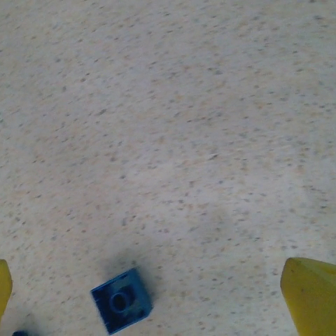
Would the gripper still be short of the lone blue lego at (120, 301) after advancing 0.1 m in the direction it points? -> nope
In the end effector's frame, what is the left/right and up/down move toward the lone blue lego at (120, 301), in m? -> left: 0.016 m / down: 0.094 m
